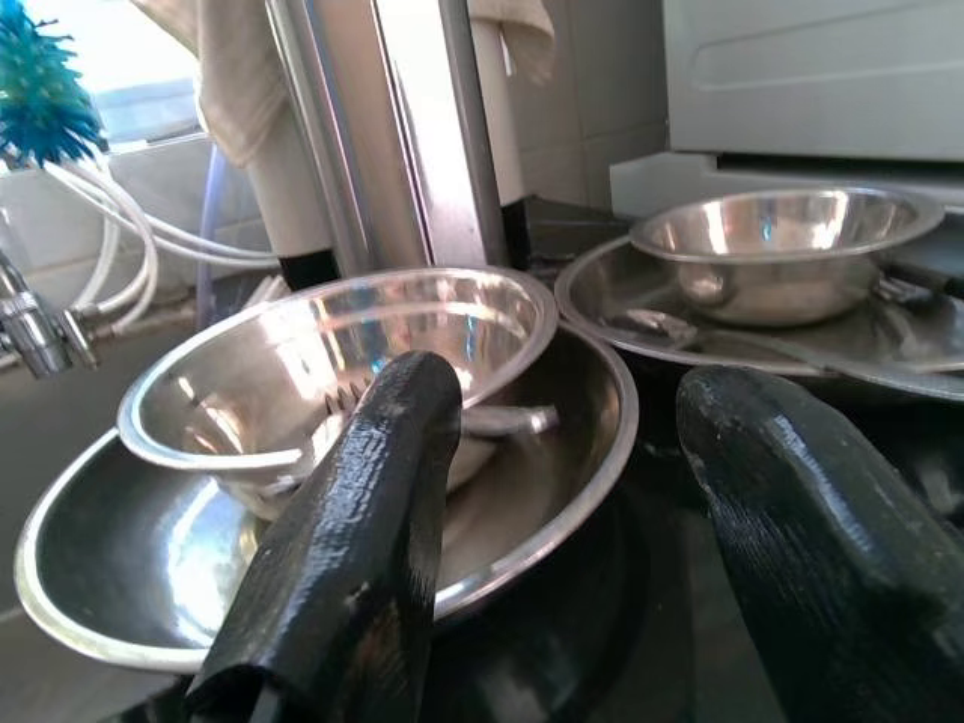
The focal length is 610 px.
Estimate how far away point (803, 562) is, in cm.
6.4
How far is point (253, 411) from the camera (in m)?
0.222
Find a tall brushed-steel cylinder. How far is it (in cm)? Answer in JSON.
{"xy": [383, 76], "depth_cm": 32.2}
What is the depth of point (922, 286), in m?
0.246
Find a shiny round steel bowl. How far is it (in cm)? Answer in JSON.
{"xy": [229, 405], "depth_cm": 21.9}
